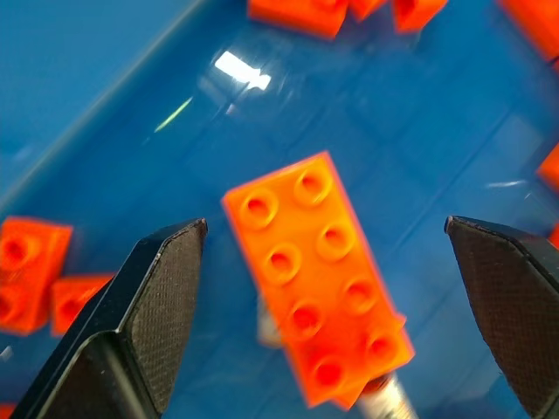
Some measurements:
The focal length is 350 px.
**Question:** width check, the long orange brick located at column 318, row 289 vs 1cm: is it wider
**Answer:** Yep

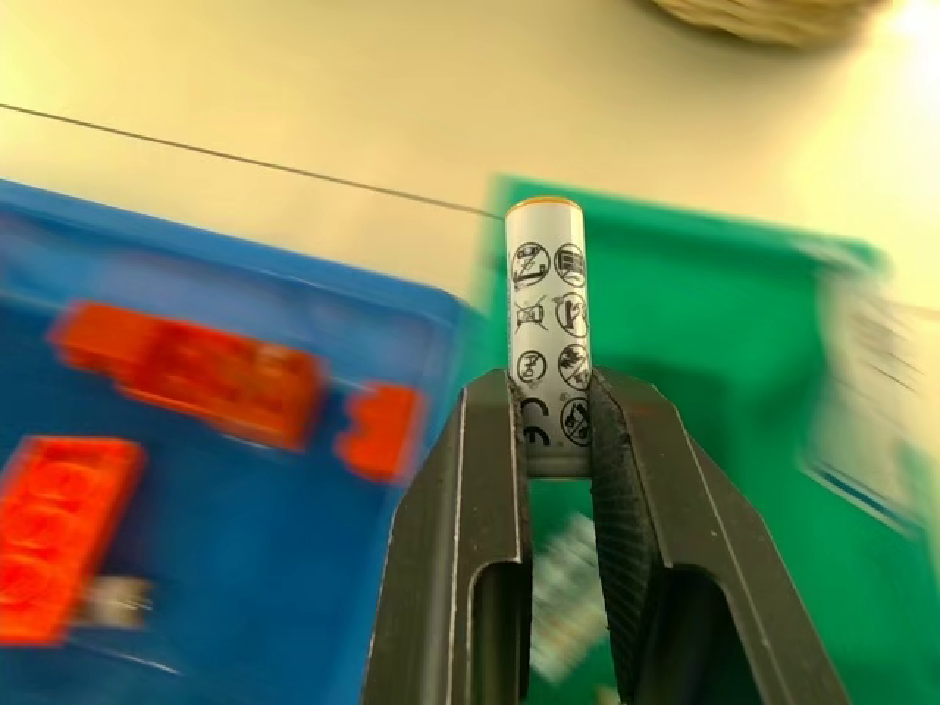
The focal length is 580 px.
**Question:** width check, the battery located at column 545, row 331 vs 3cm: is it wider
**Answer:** Nope

